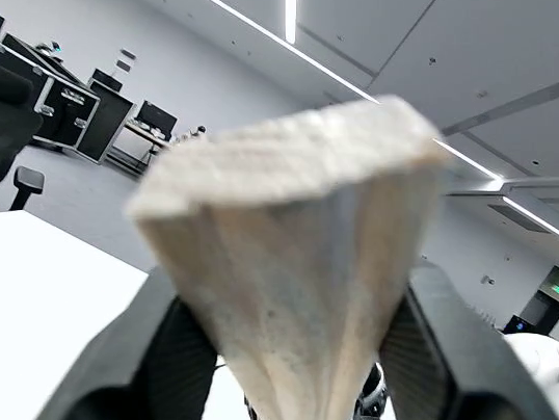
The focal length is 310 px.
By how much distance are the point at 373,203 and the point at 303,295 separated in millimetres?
22

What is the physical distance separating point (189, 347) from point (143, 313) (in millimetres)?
12

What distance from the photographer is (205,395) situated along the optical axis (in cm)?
7.4

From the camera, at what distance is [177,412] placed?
61mm

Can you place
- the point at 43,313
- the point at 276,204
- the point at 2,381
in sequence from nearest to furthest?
the point at 276,204 < the point at 2,381 < the point at 43,313

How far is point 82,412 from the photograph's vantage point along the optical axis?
1.82 inches

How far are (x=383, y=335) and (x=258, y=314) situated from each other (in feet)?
0.101

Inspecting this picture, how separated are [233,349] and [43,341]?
454 mm

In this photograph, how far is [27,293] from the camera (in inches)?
18.31

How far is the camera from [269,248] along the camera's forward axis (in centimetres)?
5.2

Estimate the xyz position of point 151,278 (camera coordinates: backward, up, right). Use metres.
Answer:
(-0.070, -0.015, -0.028)

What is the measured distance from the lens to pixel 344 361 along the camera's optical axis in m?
0.075

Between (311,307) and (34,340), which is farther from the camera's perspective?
(34,340)

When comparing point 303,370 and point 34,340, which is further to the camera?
point 34,340

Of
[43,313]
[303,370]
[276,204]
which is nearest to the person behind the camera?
[276,204]

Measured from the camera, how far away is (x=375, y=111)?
2.17 inches

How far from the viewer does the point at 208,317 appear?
65 millimetres

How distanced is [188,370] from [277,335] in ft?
0.066

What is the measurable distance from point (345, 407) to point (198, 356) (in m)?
0.061

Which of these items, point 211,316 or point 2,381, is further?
point 2,381

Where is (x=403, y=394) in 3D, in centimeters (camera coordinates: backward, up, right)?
(-6.3, -3.9, 2.6)

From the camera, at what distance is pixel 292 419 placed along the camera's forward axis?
10.1cm

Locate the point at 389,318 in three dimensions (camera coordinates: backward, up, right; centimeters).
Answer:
(-6.6, -2.4, 2.4)
